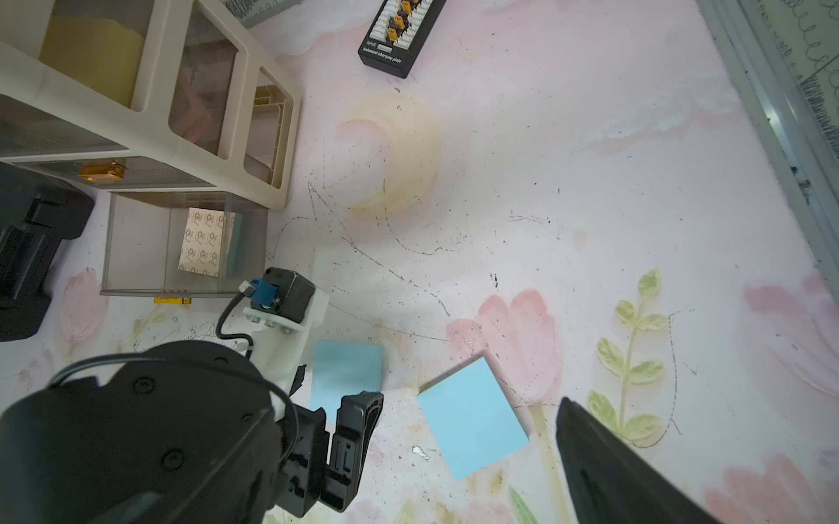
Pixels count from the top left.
Is the black connector board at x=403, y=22 sitting left or right of the fingertips?
Answer:
Left.
Looking at the wrist feed, should the fingers be moved up or down to point at the black connector board?
Answer:
Camera frame says up.
Tool tip moves 50 cm along its heading. Still short of the black connector board afterwards? Yes or no?
Answer:
No
